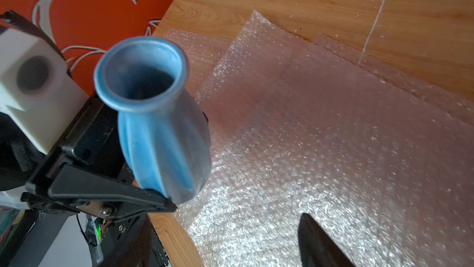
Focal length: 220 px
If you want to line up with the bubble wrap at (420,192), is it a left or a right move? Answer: right
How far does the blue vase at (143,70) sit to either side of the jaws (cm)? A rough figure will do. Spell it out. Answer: left four centimetres
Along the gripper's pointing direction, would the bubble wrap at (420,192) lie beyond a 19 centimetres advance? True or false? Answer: false
